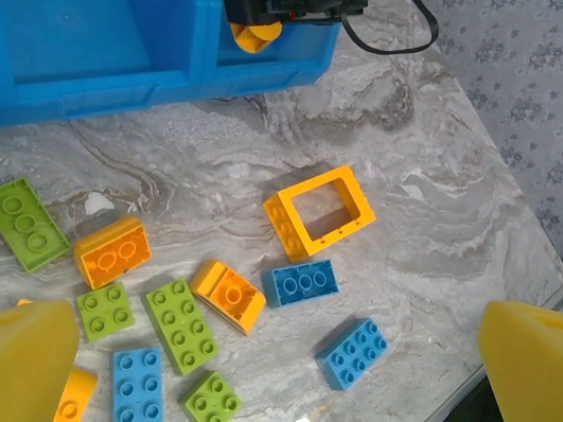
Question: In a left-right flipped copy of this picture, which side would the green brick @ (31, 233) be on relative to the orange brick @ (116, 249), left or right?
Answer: right

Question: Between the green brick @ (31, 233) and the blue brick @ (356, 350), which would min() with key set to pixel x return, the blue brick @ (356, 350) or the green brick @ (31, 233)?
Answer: the green brick

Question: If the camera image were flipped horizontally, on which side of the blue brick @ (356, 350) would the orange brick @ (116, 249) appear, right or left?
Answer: right

